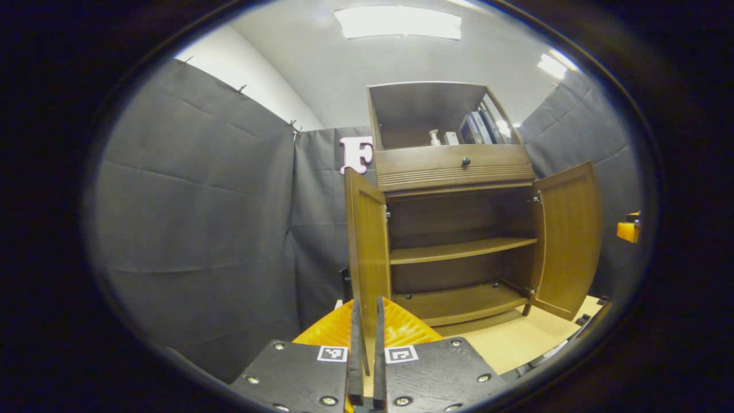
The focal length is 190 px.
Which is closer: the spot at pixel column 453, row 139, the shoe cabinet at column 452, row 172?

It looks like the shoe cabinet at column 452, row 172 is nearer.

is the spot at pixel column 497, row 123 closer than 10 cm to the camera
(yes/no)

no

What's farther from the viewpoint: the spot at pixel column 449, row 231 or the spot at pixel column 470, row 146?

I'd go with the spot at pixel column 449, row 231.

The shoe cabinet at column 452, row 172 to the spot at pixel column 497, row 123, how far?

It comes to 14.0 cm.

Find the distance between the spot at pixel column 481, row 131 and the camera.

It's about 19.1 cm away.

